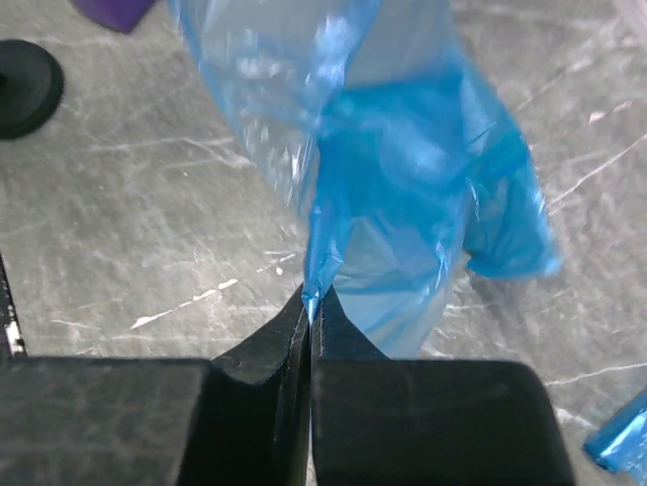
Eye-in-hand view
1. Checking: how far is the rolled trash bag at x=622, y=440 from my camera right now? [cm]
32 centimetres
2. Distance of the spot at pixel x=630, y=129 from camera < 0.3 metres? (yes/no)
no
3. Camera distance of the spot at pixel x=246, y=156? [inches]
16 inches
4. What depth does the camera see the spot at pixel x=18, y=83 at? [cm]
43 centimetres
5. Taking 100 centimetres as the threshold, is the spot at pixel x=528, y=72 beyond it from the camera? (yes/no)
no
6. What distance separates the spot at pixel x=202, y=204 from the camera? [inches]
16 inches
